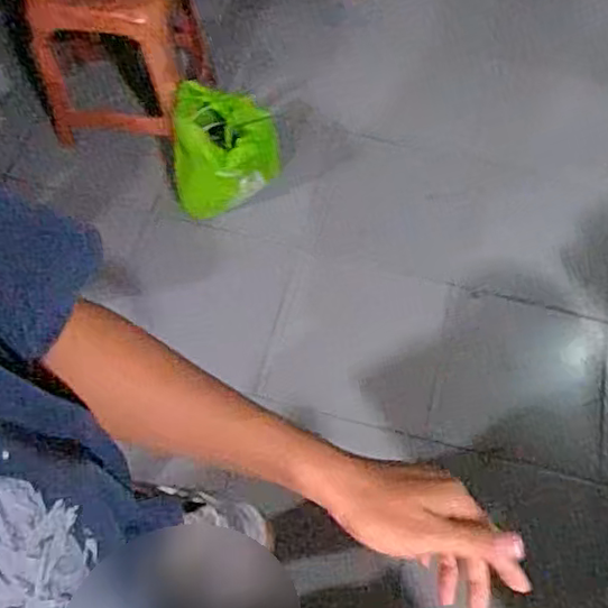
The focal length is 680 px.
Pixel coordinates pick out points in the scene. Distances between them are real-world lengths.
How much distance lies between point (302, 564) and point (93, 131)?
1.164 metres

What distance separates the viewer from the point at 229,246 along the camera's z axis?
1860 mm

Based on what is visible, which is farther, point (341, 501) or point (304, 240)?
point (304, 240)

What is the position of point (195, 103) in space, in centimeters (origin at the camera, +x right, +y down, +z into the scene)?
(-26.4, -49.0, 162.9)

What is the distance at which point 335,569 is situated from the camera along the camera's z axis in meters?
1.447

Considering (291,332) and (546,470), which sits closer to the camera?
(546,470)

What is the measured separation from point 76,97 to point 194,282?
1.879ft

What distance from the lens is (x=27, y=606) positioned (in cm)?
29.0

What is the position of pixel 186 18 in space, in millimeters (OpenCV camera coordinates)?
(-320, -779, 1803)

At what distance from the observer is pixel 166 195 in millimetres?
1826

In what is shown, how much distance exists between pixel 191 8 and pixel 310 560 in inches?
55.19

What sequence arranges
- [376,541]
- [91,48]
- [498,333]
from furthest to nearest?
[498,333] → [91,48] → [376,541]

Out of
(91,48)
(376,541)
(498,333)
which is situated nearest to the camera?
(376,541)

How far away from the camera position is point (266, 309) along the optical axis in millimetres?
1893

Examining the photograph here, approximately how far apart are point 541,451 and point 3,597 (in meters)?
1.601

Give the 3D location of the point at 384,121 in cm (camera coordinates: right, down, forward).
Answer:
(27.1, -61.6, 223.5)

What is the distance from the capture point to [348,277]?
187.4 cm

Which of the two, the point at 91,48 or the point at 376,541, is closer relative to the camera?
the point at 376,541

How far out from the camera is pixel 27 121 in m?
1.762

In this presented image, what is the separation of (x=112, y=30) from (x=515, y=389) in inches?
51.64

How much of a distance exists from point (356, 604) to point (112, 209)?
116.3 cm

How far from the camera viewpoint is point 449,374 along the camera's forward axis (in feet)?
5.904

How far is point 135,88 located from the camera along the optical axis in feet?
5.417
